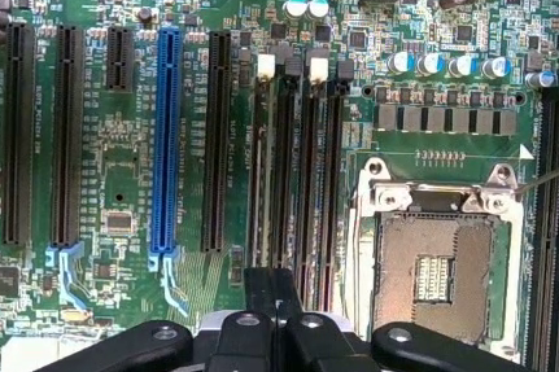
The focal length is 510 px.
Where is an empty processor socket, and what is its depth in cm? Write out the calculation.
Position in the image: (437, 257)
Edges: (378, 272), (487, 280)
Size in pixels = sqrt((487 - 378)^2 + (280 - 272)^2) = 109 px
Physical size: about 4.8 cm
Distance = focal length * physical size / size in pixels = 510 * 4.8 / 109 = 22.5 cm
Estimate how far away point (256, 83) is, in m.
0.213
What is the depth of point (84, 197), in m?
0.215
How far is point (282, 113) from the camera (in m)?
0.213
